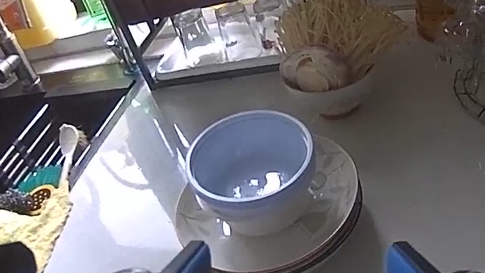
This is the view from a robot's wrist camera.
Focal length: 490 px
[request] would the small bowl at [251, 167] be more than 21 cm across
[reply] No.
